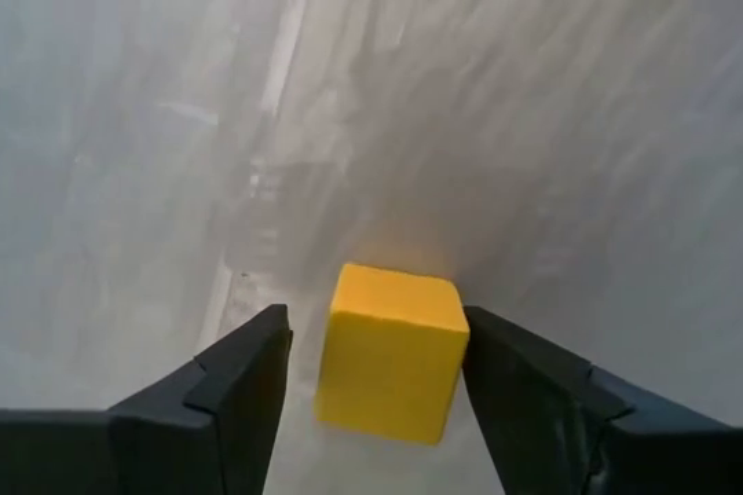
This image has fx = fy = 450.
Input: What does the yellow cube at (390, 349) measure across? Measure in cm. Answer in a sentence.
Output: The yellow cube at (390, 349) has a width of 2.8 cm.
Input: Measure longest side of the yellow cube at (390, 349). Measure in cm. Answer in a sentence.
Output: The longest visible dimension of the yellow cube at (390, 349) is 4.0 cm.
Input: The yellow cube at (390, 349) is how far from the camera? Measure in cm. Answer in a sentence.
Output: Measured from the camera, the yellow cube at (390, 349) is 9.2 cm away.
